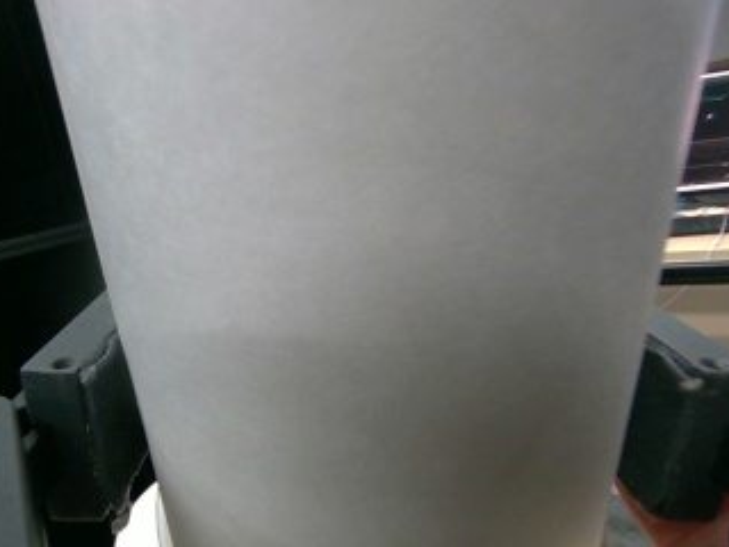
For the spot at (698, 213) and the spot at (281, 256), whose distance to the camera is larger? Answer: spot at (698, 213)
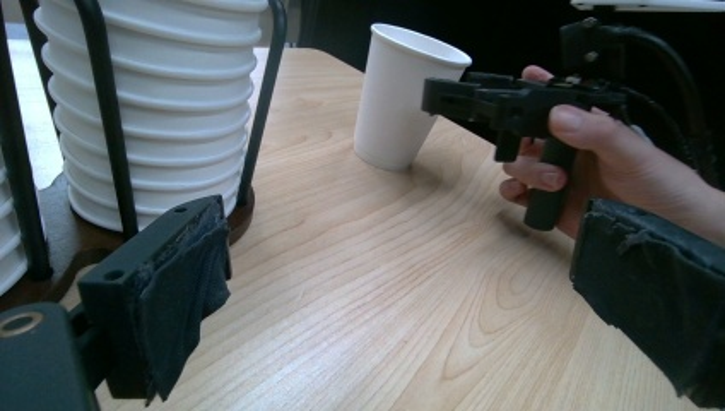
For the spot at (435, 59) and the spot at (701, 336), whose distance to the camera is larger? Answer: spot at (435, 59)
